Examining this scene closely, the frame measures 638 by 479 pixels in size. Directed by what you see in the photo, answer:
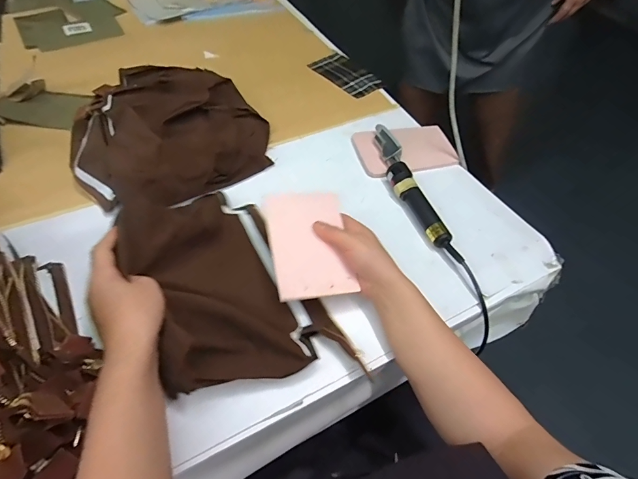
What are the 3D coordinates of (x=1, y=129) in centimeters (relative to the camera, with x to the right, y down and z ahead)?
(-57.6, -20.1, 67.8)

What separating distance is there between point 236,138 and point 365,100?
1.024 feet

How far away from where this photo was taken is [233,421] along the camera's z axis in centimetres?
41.6

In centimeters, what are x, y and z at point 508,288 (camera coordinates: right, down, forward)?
(27.3, 7.0, 51.8)

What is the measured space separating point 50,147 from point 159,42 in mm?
437

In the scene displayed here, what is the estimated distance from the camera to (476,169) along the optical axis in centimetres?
154.7

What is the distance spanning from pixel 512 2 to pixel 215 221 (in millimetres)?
974

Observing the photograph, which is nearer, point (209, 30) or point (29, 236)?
point (29, 236)

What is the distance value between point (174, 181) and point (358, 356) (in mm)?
362

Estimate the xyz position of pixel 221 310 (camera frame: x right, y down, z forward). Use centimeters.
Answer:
(-11.2, 8.1, 42.7)

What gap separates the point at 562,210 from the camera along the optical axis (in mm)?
1789

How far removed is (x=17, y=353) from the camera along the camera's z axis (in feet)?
0.99

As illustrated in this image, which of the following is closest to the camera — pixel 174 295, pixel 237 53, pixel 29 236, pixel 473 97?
pixel 174 295

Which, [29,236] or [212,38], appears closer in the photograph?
[29,236]

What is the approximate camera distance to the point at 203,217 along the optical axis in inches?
20.61

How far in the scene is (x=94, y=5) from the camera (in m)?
1.02

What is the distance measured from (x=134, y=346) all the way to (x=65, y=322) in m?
0.18

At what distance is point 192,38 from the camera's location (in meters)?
0.93

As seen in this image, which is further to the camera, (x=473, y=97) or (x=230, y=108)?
(x=473, y=97)

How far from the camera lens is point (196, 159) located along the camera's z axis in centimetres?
54.7

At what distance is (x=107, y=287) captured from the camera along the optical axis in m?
0.37

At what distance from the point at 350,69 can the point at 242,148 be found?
387mm

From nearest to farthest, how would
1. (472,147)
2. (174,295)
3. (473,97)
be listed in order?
(174,295) → (473,97) → (472,147)
